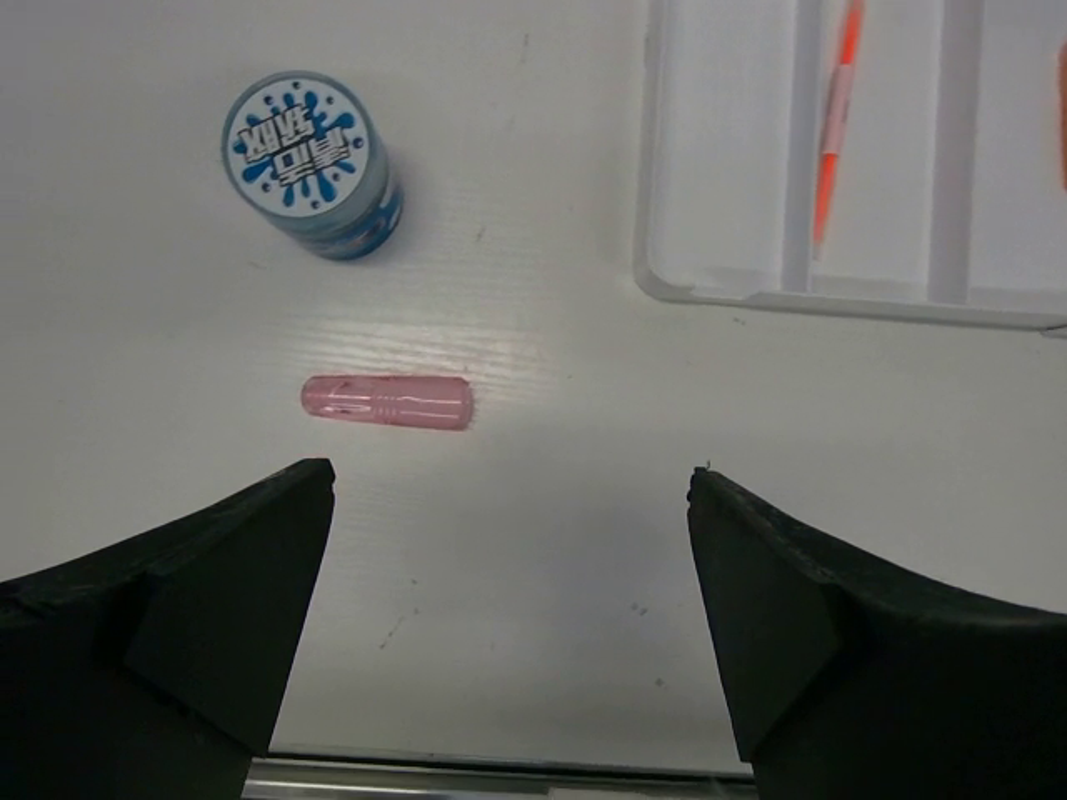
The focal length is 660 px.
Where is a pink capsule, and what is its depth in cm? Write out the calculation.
Position in the image: (412, 400)
Edges: (302, 397), (472, 404)
Apparent size = √((472 - 302)² + (404 - 397)²) = 170 px
True size ≈ 8.5 cm
Distance from the camera = focal length × true size / apparent size = 660 × 8.5 / 170 = 33.0 cm
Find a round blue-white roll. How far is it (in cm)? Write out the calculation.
Position in the image: (305, 159)
Edges: (264, 78), (354, 257)
Apparent size = √((354 - 264)² + (257 - 78)²) = 200 px
True size ≈ 8.6 cm
Distance from the camera = focal length × true size / apparent size = 660 × 8.6 / 200 = 28.4 cm
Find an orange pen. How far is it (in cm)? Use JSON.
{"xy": [836, 124], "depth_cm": 34.0}
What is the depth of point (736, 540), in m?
0.112
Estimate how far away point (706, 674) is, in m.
0.342
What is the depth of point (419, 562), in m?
0.336
